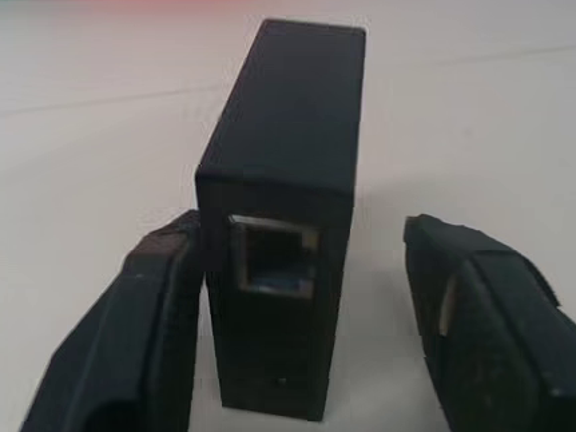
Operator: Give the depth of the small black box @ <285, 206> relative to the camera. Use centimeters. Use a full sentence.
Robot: Seen from the camera, the small black box @ <285, 206> lies at a depth of 7.6 cm.
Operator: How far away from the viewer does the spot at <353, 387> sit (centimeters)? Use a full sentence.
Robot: Seen from the camera, the spot at <353, 387> lies at a depth of 10.0 cm.
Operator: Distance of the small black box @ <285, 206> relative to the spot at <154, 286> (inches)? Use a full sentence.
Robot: The small black box @ <285, 206> lies at a distance from the spot at <154, 286> of about 0.8 in.
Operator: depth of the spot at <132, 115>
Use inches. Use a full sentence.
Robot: The range from the camera to the spot at <132, 115> is 6.8 in.
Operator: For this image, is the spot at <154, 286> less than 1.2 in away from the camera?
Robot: No.
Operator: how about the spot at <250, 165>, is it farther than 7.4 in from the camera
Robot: No.
